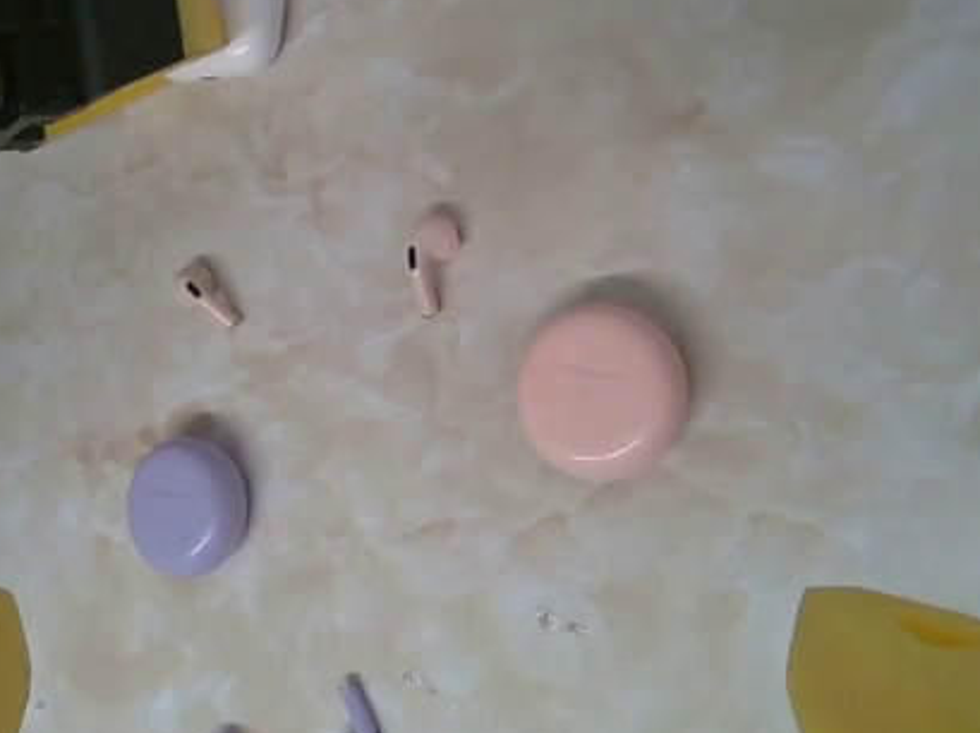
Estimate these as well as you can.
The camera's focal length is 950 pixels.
Prompt: If the pale earbud at 197,286 were shoved to the right across the picture, would it head toward the edge or the middle?
Response: the middle

Prompt: If the next step is backing off from the pale earbud at 197,286, which way, right or left in the camera image, should the gripper head?
Response: right

